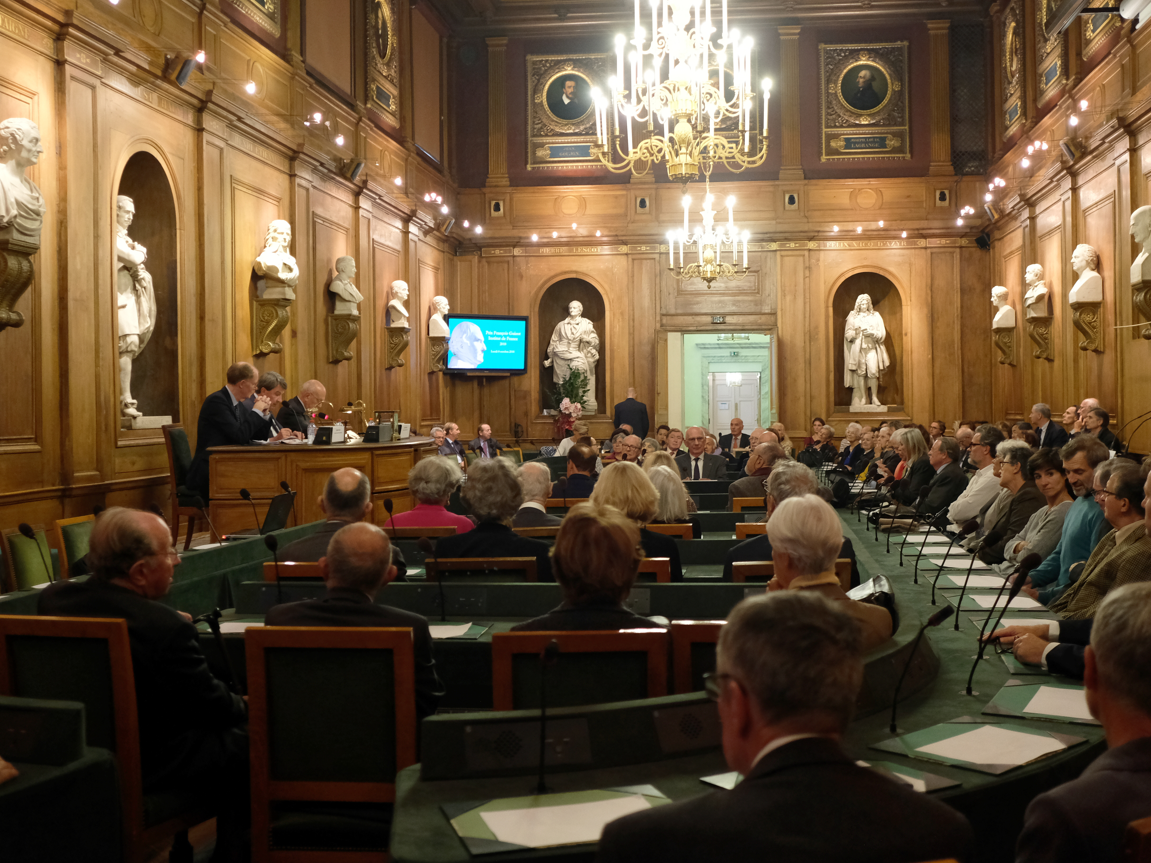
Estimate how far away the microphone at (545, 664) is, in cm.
246.9
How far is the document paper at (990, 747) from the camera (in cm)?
280.0
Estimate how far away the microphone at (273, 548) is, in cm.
454.3
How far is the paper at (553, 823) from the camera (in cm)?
232.3
